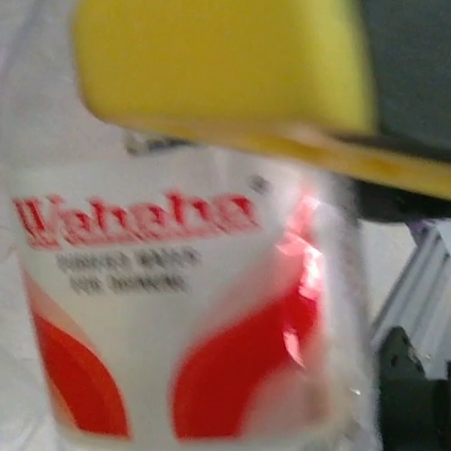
[request] The gripper needs to line up with the red-labelled bottle located at <182, 303>; what side-to-side move does that take in millimeters?
[reply] left 7
[request] In the gripper's frame of reference, is the red-labelled bottle located at <182, 303> up or down from the jaws' axis, and how much in millimeters?
[reply] up 27
